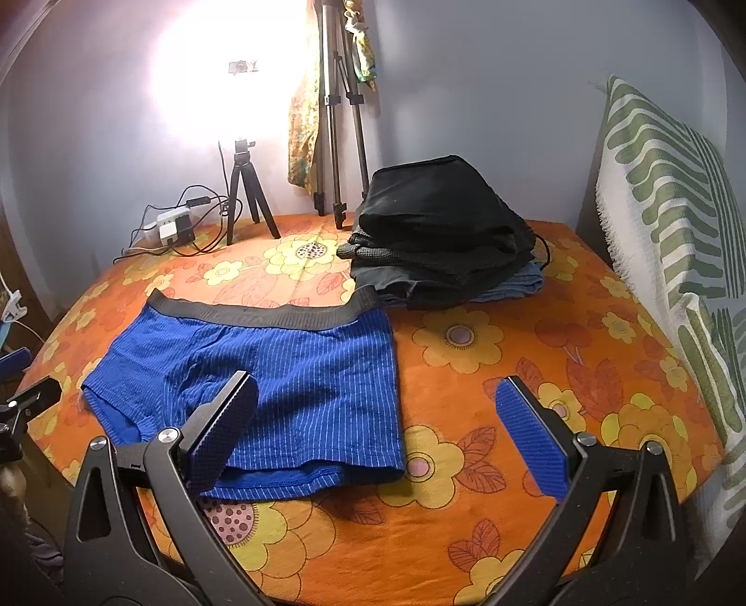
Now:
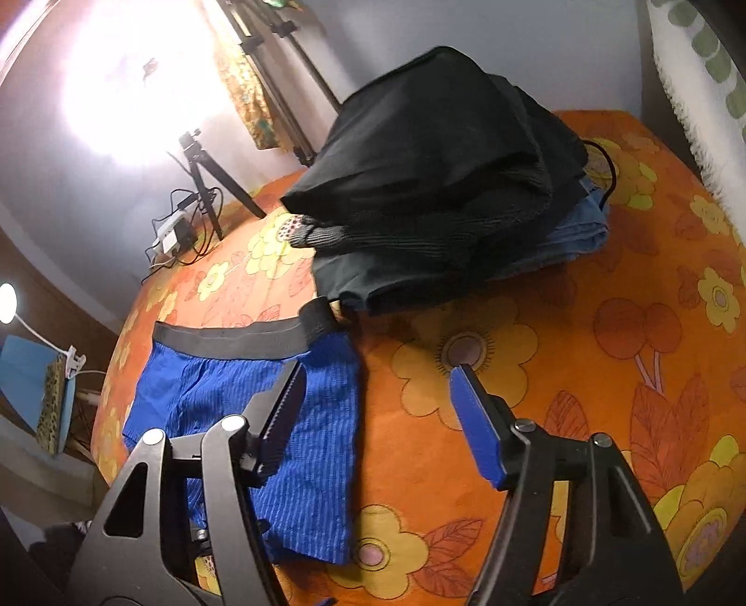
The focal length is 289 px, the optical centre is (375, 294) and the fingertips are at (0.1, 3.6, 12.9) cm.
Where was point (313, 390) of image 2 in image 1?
[358, 346]
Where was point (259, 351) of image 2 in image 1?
[295, 323]
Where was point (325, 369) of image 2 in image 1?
[369, 334]
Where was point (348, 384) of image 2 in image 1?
[387, 344]
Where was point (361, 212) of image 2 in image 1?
[402, 242]
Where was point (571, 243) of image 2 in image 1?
[522, 285]
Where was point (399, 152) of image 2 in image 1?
[445, 210]
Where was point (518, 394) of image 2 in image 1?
[497, 357]
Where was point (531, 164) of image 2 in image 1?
[508, 235]
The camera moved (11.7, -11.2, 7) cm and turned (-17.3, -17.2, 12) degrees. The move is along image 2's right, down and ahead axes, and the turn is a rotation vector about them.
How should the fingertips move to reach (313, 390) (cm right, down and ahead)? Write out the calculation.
Match in image 1: (358, 346)
Lens distortion: small
Without the rotation = (358, 346) rotated by (17.3, 17.2, -12) degrees = (448, 251)
Parallax in y = 251 − 390 = -139 px
Pixels from centre = 251 − 294 = -43 px
Depth = (focal length × move down − pixels from centre × move ahead) ÷ parallax = (289 × (-11.2) − (-43) × 7) ÷ (-139) = (-3236.8 − (-301)) ÷ (-139) = -2935.8 ÷ (-139) = 21.1 cm
Right of the camera ≈ -4.8 cm
Down from the camera ≈ 7.4 cm
Offset = (right, down, depth) − fingertips = (-4.8, 7.4, 21.1) − (0.1, 3.6, 12.9) = (-4.9, 3.8, 8.2) cm
If I closed now, would that point be between the fingertips? no
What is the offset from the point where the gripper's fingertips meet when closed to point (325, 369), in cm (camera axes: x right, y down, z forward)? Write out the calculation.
Match in image 1: (369, 334)
Lens distortion: small
Without the rotation = (369, 334) rotated by (17.3, 17.2, -12) degrees = (458, 237)
Parallax in x = 458 − 325 = 133 px
Pixels from centre = 458 − 375 = 83 px
Depth = (focal length × move right − pixels from centre × move ahead) ÷ parallax = (289 × 11.7 − 83 × 7) ÷ 133 = (3381.3 − 581) ÷ 133 = 2800.3 ÷ 133 = 21.1 cm
Right of the camera ≈ -3.7 cm
Down from the camera ≈ 5.7 cm
Offset = (right, down, depth) − fingertips = (-3.7, 5.7, 21.1) − (0.1, 3.6, 12.9) = (-3.8, 2.1, 8.2) cm
If I closed now, would that point be between the fingertips? no
